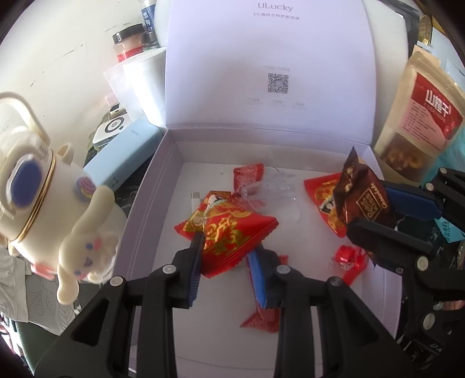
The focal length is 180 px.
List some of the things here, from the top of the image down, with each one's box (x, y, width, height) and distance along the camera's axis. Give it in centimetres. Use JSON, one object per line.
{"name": "white tissue roll", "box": [124, 48, 42, 79], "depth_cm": 15.4}
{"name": "white tissue roll", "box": [104, 56, 40, 65], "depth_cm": 17.9}
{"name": "light blue box", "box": [84, 119, 78, 72], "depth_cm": 19.5}
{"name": "dried hawthorn pouch", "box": [333, 148, 63, 79], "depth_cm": 8.0}
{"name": "clear plastic piece", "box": [241, 171, 60, 51], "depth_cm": 18.2}
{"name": "dried hawthorn pouch", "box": [174, 191, 57, 49], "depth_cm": 11.6}
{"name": "red wrapped candy", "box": [240, 309, 39, 24], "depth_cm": 11.1}

